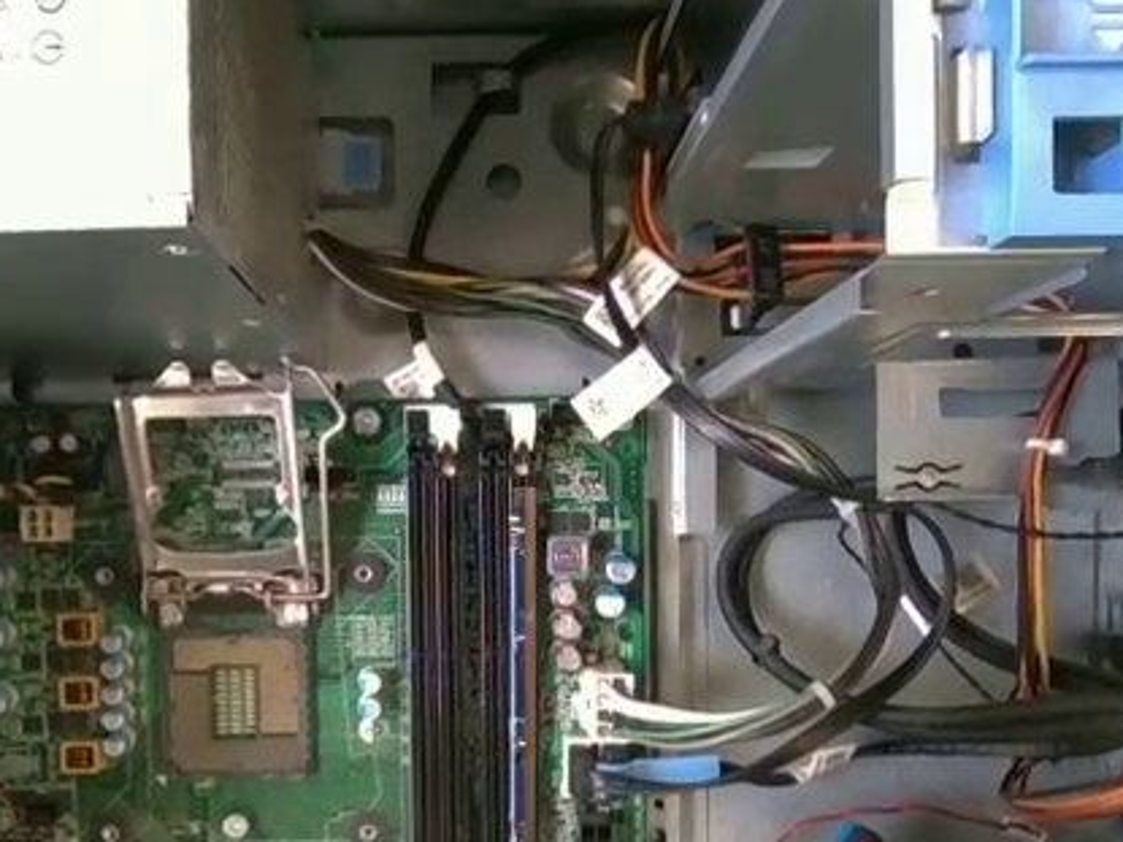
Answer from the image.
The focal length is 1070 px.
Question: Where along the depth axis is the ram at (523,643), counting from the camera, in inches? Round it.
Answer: Somewhere near 12 in.

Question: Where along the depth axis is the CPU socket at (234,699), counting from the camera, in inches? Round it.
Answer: Somewhere near 12 in.

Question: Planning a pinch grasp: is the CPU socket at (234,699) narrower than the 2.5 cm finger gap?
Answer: no

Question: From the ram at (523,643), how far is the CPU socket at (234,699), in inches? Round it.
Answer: I'd say 3 in.

